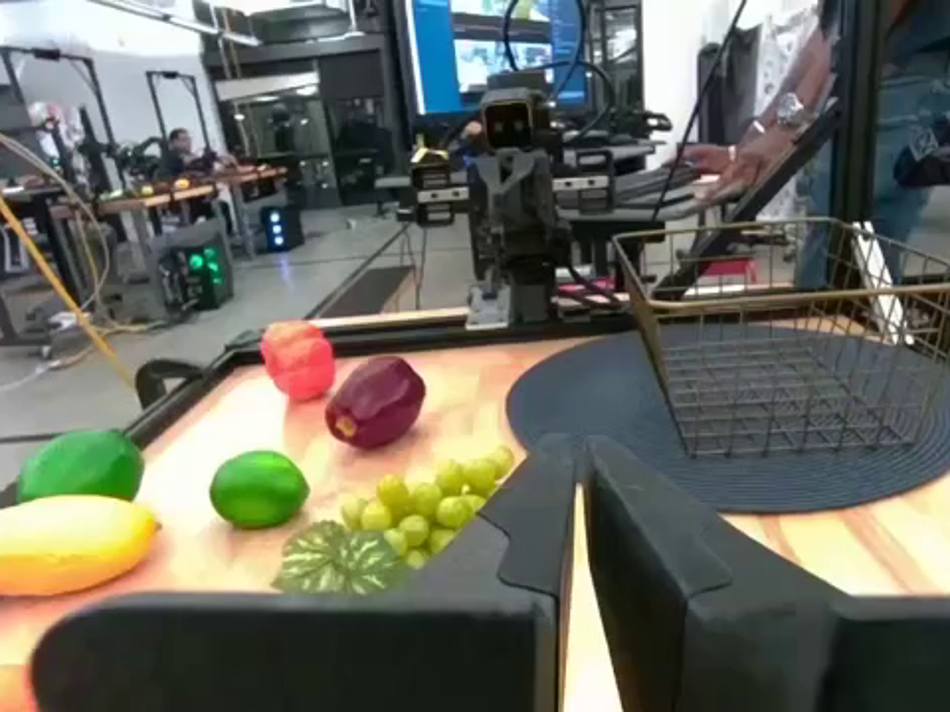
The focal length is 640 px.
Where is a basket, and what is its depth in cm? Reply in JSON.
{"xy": [798, 368], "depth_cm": 59.5}
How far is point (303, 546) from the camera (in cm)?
38.1
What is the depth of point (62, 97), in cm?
444.6
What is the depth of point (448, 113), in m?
1.42
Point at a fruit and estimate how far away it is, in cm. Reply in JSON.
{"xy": [46, 546], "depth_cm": 36.6}
